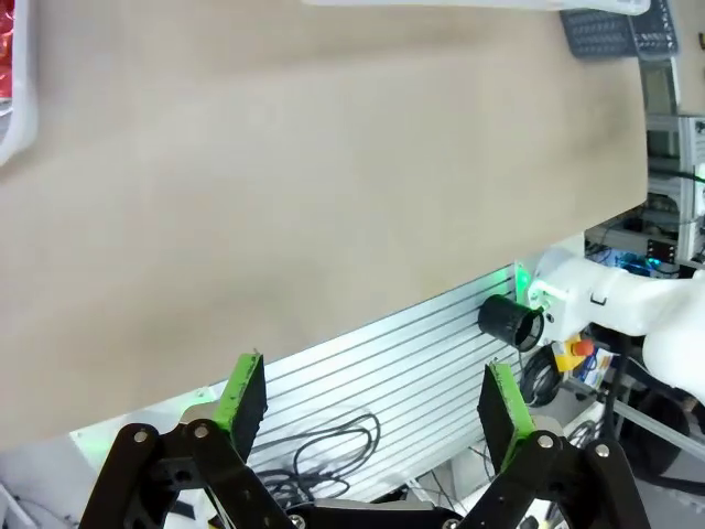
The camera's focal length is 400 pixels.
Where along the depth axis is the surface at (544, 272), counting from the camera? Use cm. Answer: Close to 74.0 cm.
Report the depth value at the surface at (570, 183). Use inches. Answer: 22.2 in or so.
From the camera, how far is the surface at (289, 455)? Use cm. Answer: I'd say 62.9 cm.
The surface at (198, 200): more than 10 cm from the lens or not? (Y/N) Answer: Y.
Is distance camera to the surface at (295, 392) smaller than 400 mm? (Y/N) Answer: N.
